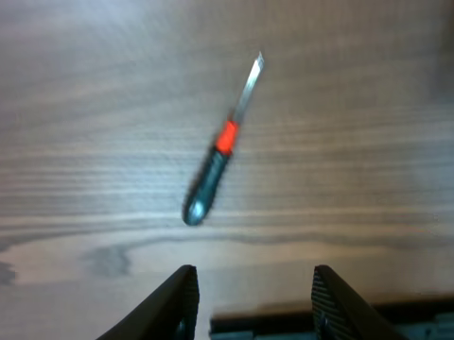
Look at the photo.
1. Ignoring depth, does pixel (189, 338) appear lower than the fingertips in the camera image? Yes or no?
Yes.
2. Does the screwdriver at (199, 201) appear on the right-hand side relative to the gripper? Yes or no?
No
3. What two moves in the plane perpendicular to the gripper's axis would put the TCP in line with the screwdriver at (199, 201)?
46 millimeters left, then 57 millimeters down.
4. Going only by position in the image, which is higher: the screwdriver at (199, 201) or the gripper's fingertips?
The screwdriver at (199, 201).
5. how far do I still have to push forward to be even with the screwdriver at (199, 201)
138 millimeters.
